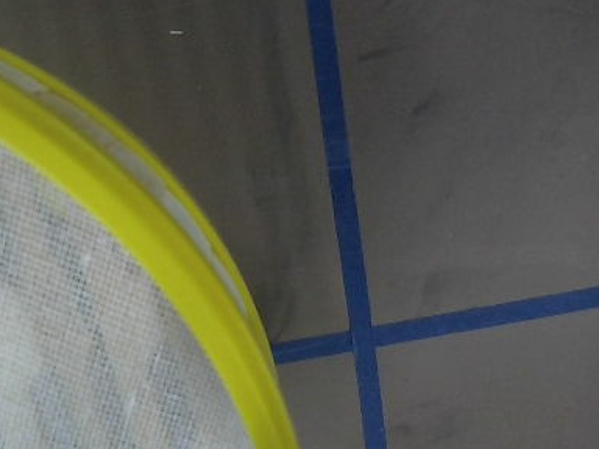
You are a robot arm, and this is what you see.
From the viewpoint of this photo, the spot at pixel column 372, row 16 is 11.7 in away.
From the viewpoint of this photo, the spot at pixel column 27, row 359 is 6.0 in away.
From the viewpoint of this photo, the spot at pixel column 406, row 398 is 12.8 in away.
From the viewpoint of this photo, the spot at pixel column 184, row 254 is 4.6 in away.
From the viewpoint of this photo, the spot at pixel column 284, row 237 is 12.0 in away.
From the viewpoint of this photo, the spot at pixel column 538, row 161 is 12.5 in away.
